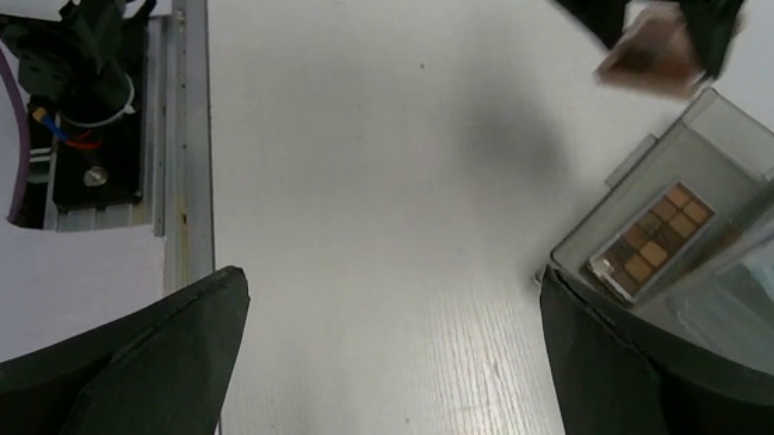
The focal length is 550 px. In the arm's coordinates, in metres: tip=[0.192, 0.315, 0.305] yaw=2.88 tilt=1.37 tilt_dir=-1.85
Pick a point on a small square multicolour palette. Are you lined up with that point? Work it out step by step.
Small square multicolour palette: at (663, 229)
Where the gripper would land if lowered vertically: (374, 425)
Gap right in the picture ≈ 0.244 m
Gap up in the picture ≈ 0.162 m
Picture right, in the arm's axes = (cos(yaw), sin(yaw)) = (cos(2.88), sin(2.88)) = (-0.966, 0.259)
Picture up, in the arm's axes = (-sin(yaw), cos(yaw)) = (-0.259, -0.966)
Move = gap right × picture right + gap up × picture up = 0.244 × (-0.966, 0.259) + 0.162 × (-0.259, -0.966) = (-0.278, -0.093) m
New position = tip + move = (0.192, 0.315) + (-0.278, -0.093) = (-0.086, 0.222) m
Distance to move = √((-0.278)² + (-0.093)²) = 0.293 m
Lined up (within 0.02 m)? 0.293 ≥ 0.02, so no
